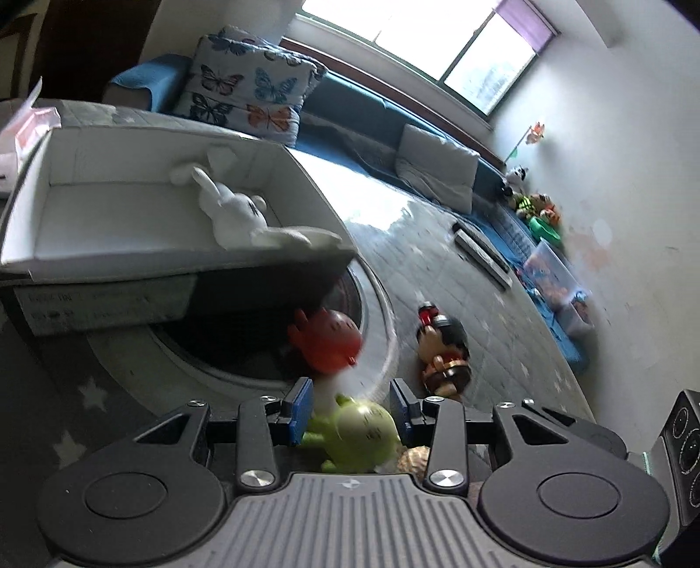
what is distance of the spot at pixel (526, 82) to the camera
85.5 in
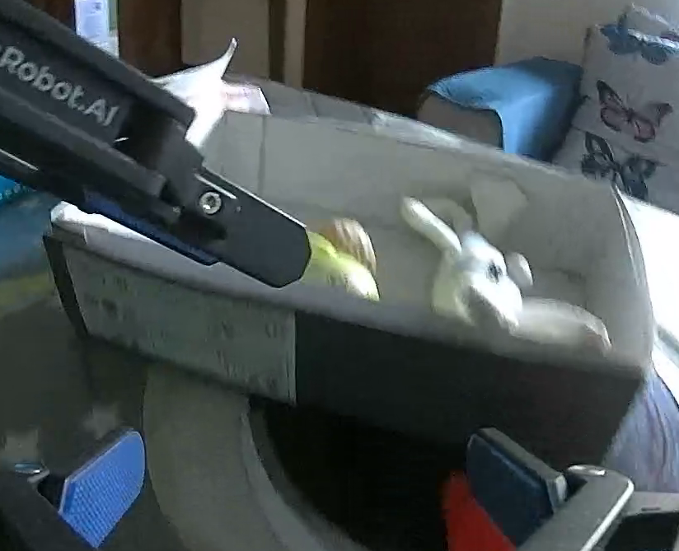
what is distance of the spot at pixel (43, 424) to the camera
10.0 in
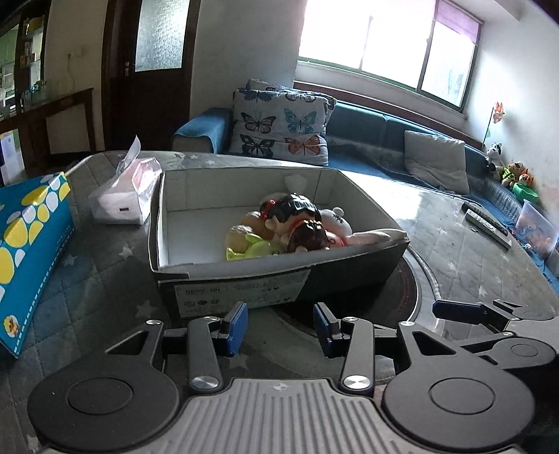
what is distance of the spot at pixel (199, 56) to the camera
57.8 in
